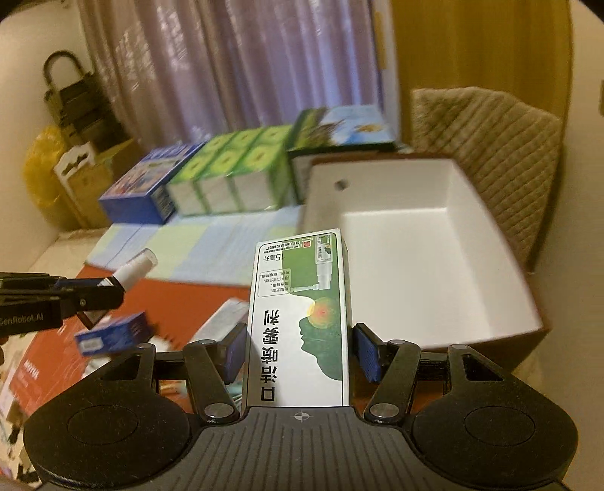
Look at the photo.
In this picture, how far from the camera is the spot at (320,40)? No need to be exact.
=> Around 42 inches.
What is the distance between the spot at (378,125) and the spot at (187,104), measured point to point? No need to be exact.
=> Around 58 inches.
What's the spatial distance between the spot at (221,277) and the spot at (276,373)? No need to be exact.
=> Around 15 inches.
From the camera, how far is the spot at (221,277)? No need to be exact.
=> Around 18 inches.
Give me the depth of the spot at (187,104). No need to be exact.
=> Around 58 inches.
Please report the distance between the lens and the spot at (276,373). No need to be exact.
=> Around 4 inches.
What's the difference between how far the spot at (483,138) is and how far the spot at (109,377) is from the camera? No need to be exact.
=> Around 18 inches.
